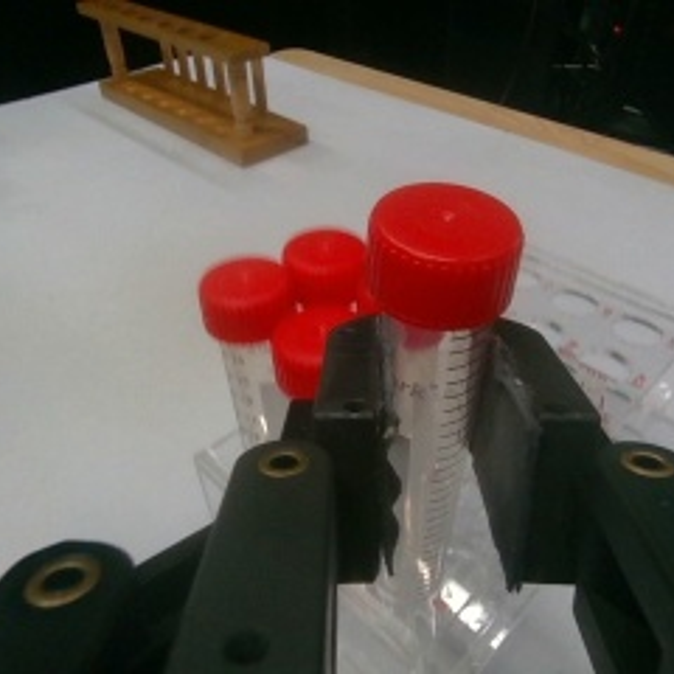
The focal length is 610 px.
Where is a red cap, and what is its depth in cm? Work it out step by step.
Position in the image: (445, 254)
Opposite edges: (369, 256), (520, 256)
Span in pixels = 520 - 369 = 151 px
Real span: about 1.9 cm
Depth = focal length * real span / span in pixels = 610 * 1.9 / 151 = 7.7 cm
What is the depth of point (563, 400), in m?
0.076
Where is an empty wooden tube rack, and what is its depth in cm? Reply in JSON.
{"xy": [186, 74], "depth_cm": 58.7}
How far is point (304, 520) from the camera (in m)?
0.061
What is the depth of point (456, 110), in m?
0.615
